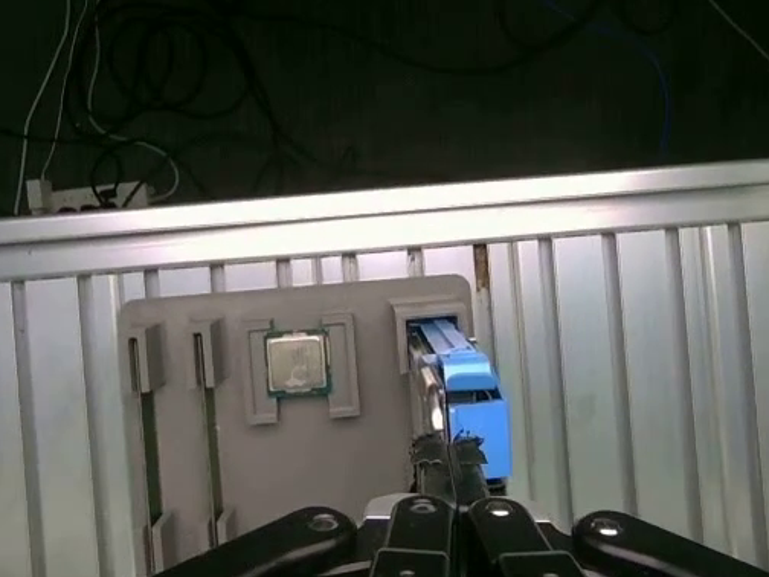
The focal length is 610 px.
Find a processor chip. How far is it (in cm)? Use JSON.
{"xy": [296, 356], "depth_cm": 34.2}
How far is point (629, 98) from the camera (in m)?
1.212
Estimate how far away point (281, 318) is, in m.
0.352
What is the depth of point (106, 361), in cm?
35.8
